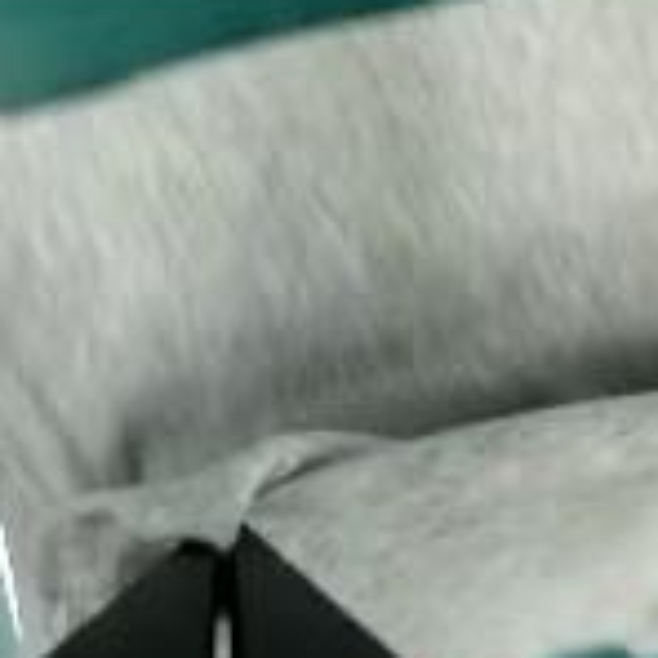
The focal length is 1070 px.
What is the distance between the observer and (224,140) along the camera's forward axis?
248mm

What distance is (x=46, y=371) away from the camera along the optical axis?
0.25 meters

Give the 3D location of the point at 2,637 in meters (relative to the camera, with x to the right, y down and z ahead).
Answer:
(-0.083, 0.079, 0.263)

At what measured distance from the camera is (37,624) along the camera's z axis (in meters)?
0.26

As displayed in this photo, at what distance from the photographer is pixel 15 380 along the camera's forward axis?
0.25 metres

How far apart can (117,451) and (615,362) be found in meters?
0.12

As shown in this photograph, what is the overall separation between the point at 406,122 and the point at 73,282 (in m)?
0.09

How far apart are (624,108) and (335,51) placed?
68 mm

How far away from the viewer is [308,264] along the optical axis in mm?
252

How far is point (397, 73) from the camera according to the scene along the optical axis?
0.828 feet

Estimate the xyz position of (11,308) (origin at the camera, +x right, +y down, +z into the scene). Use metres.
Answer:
(-0.074, -0.005, 0.246)

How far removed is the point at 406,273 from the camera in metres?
0.26

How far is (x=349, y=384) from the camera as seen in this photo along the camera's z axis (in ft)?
0.85

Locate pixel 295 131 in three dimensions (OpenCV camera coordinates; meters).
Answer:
(-0.008, -0.046, 0.250)

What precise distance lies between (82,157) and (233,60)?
0.137ft

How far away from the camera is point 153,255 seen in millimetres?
248

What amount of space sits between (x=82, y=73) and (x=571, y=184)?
119mm

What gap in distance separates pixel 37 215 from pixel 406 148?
87 mm
